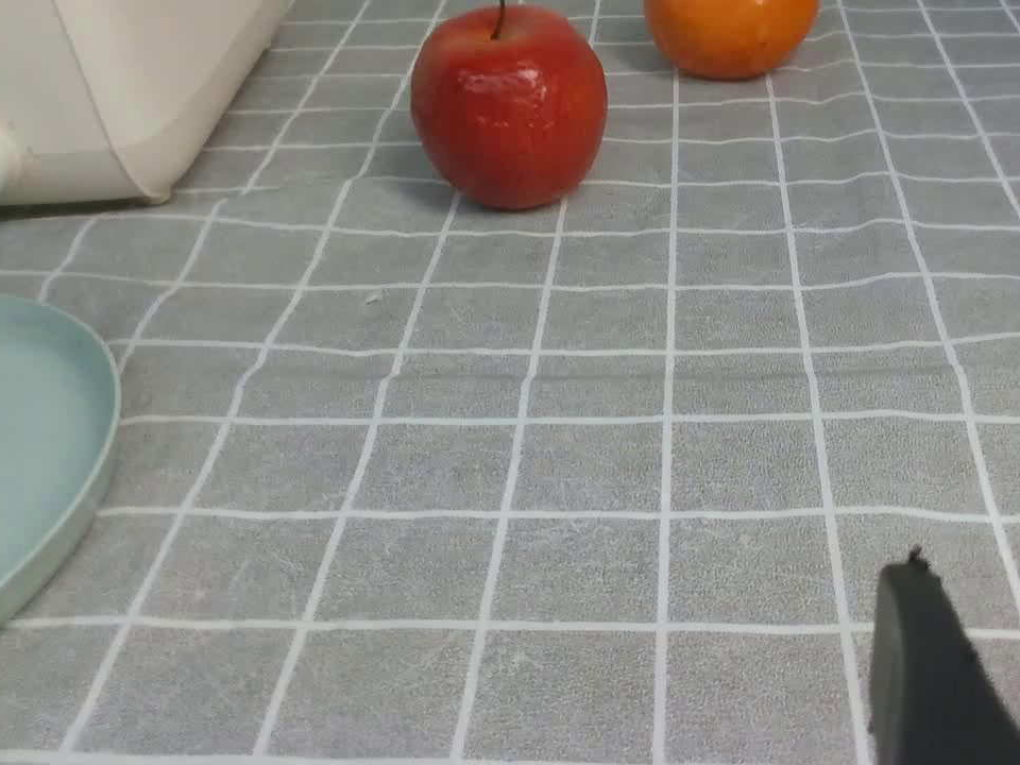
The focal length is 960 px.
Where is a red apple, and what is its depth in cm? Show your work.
Position in the image: (508, 75)
Endpoints: (420, 137), (603, 75)
Apparent size = √((603 − 420)² + (137 − 75)²) = 193 px
Real size ≈ 8.0 cm
Depth = focal length × real size ÷ apparent size = 960 × 8.0 ÷ 193 = 39.8 cm
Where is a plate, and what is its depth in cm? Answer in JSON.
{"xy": [27, 362], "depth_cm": 34.3}
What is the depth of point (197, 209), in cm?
42.3
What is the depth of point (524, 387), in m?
0.334
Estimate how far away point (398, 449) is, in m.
0.313
